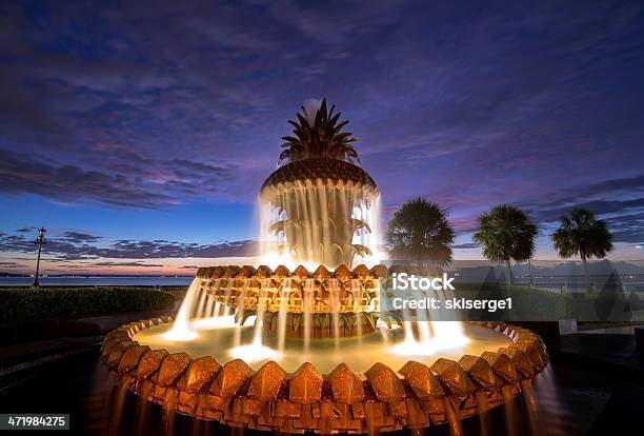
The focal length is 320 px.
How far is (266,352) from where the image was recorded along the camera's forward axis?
5.80 meters

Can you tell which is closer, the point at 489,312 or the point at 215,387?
the point at 215,387

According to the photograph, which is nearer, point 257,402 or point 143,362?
point 257,402

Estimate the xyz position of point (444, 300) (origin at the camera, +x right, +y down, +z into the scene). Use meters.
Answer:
(2.69, 1.81, 6.96)

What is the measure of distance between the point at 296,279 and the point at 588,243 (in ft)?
157

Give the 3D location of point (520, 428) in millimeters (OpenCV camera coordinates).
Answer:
(3081, 3260, 4930)

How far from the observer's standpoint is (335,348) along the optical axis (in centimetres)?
610

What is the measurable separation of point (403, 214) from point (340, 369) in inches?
1442

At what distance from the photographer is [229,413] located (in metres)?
3.70

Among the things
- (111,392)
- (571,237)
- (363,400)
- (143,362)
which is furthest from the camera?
(571,237)

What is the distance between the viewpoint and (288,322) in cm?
689

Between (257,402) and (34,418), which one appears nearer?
(257,402)

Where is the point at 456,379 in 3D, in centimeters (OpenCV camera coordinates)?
(161, 194, 381)

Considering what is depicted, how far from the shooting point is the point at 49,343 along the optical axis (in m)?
11.6

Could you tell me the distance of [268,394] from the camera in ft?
11.8

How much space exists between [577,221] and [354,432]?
49.5 meters

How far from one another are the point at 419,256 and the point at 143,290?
28.8 m

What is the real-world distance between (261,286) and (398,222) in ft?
114

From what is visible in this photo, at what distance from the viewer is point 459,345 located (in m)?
6.28

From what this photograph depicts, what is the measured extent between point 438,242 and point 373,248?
30947 millimetres

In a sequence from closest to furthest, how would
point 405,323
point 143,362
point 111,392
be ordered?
point 143,362 → point 111,392 → point 405,323

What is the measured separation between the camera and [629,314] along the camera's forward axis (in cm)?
2223

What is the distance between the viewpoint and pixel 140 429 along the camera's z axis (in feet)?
15.8
